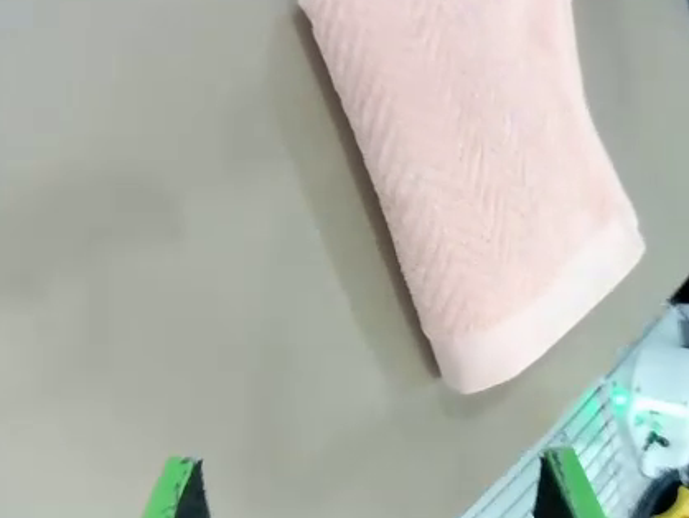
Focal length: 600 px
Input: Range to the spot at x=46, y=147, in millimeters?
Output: around 258 millimeters
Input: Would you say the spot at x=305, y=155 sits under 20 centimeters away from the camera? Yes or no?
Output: no
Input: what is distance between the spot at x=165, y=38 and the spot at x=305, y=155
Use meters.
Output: around 0.104 meters
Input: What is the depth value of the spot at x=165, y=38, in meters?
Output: around 0.294 meters
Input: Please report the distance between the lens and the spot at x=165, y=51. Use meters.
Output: around 0.294 meters
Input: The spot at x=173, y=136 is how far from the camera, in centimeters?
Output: around 29.6 centimeters
